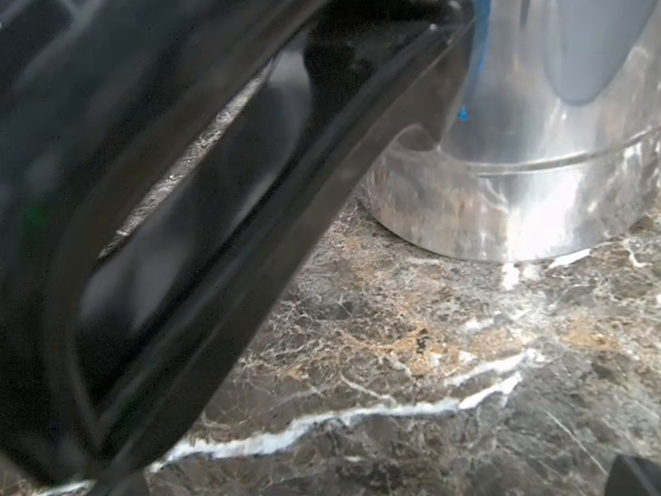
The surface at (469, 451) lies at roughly 16.6 cm from the camera.
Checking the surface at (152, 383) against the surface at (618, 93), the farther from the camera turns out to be the surface at (618, 93).
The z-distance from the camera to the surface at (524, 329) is 18.9 cm.
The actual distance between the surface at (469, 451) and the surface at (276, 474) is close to 7.4 cm.
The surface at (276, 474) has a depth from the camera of 18.1 cm.
